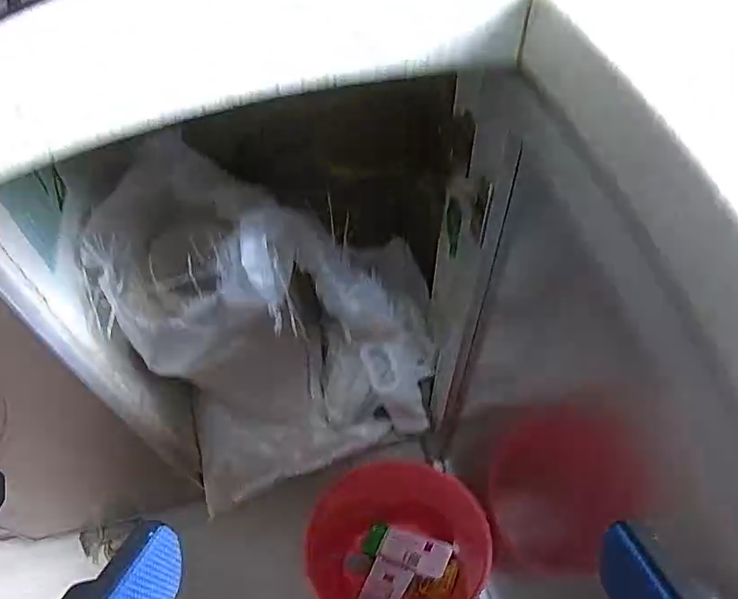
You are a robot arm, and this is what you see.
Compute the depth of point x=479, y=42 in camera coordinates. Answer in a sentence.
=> The picture puts point x=479, y=42 at a depth of 22 cm.
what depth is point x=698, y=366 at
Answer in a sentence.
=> Seen from the camera, point x=698, y=366 lies at a depth of 16 cm.
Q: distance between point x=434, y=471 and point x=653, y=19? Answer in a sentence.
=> The straight-line distance between point x=434, y=471 and point x=653, y=19 is 51 cm.
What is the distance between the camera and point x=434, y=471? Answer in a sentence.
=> Point x=434, y=471 lies at roughly 58 cm from the camera.
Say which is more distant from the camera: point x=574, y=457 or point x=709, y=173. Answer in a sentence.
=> As for point x=574, y=457 and point x=709, y=173, the farther away is point x=574, y=457.
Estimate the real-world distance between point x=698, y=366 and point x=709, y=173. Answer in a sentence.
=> As the crow flies, point x=698, y=366 to point x=709, y=173 is 7 cm.
